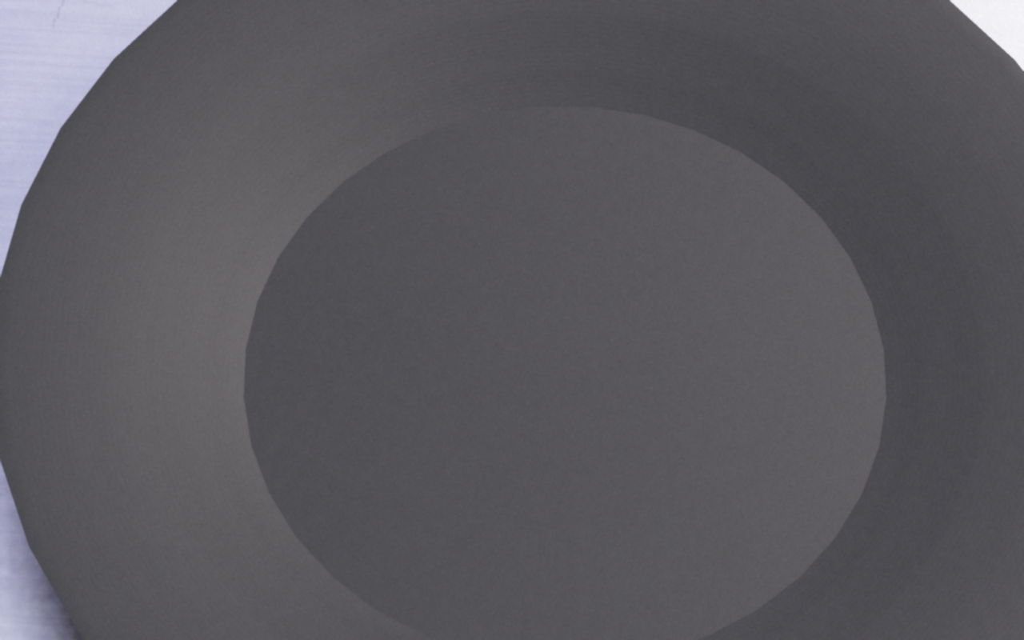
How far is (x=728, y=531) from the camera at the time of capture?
664 mm

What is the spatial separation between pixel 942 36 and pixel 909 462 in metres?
0.08

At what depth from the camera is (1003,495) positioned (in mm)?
657

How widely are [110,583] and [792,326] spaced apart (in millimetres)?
132

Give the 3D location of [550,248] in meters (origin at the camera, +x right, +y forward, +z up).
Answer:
(0.007, 0.693, 0.013)

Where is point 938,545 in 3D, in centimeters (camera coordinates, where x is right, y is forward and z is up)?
(7.3, 65.5, -3.9)

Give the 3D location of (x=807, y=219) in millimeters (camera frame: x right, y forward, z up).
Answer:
(54, 697, 18)

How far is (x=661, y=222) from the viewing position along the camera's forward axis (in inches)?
27.41

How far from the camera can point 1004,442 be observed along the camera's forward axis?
663 mm

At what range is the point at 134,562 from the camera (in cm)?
64.9

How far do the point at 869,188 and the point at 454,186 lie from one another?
0.249ft

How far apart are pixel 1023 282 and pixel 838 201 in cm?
3.9

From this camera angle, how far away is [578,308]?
0.69 meters

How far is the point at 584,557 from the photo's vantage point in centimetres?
66.1

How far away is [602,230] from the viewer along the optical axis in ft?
2.28

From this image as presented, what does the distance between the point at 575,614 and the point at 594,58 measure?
0.373 ft

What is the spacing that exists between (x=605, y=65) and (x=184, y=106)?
0.258 feet

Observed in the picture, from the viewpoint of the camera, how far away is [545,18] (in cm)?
71.2
